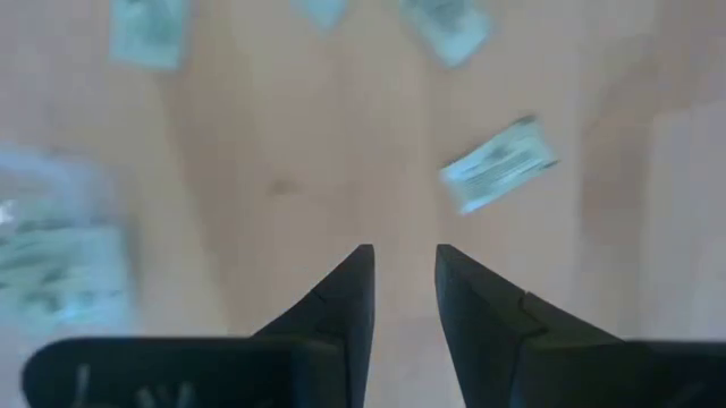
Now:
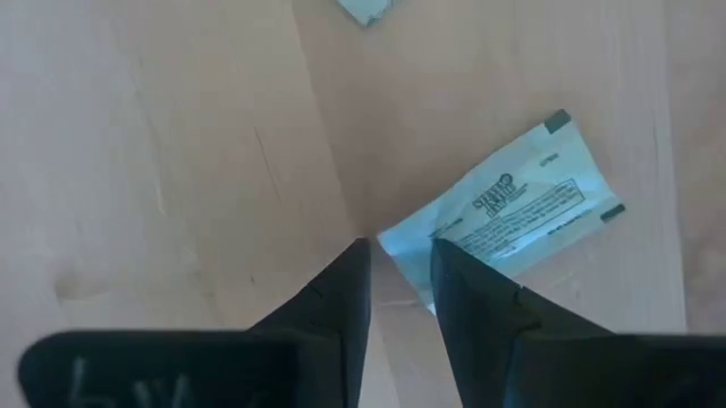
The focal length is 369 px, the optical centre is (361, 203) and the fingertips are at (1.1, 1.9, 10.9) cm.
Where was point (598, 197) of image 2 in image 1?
[543, 157]
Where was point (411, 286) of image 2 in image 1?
[451, 197]
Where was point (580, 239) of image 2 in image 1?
[533, 177]
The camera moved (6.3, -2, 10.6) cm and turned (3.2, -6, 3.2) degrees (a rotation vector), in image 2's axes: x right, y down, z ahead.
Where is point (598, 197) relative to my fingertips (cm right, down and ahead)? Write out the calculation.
In image 1: (543, 157)
Lens distortion: small
Without the rotation = (543, 157) rotated by (-3.2, 6, -3.2) degrees = (590, 164)
Parallax in y = 164 - 197 = -33 px
Pixels from centre = 164 - 203 = -39 px
Depth = (focal length * move down - pixels from centre * move ahead) / parallax = (369 * (-2) - (-39) * 10.6) / (-33) = (-738 - (-413.4)) / (-33) = -324.6 / (-33) = 9.8 cm
Right of the camera = (x - centre x) * depth / focal length = (598 - 361) * 9.8 / 369 = 6.3 cm
Down from the camera = (y - centre y) * depth / focal length = (197 - 203) * 9.8 / 369 = -0.2 cm
From the fingertips = (right, down, depth) - fingertips = (6.3, -0.2, 9.8) - (1.1, 1.9, 10.9) = (5.2, -2.1, -1.1) cm
Would closing now pinch that exact spot? no
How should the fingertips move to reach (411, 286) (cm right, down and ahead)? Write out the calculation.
In image 1: (451, 197)
Lens distortion: small
Without the rotation = (451, 197) rotated by (-3.2, 6, -3.2) degrees = (493, 211)
Parallax in x = 493 - 411 = 82 px
Pixels from centre = 493 - 361 = 132 px
Depth = (focal length * move right - pixels from centre * move ahead) / parallax = (369 * 6.3 - 132 * 10.6) / 82 = (2324.7 - 1399.2) / 82 = 925.5 / 82 = 11.3 cm
Right of the camera = (x - centre x) * depth / focal length = (411 - 361) * 11.3 / 369 = 1.5 cm
Down from the camera = (y - centre y) * depth / focal length = (286 - 203) * 11.3 / 369 = 2.5 cm
From the fingertips = (right, down, depth) - fingertips = (1.5, 2.5, 11.3) - (1.1, 1.9, 10.9) = (0.4, 0.6, 0.4) cm
Would closing now pinch that exact spot? yes
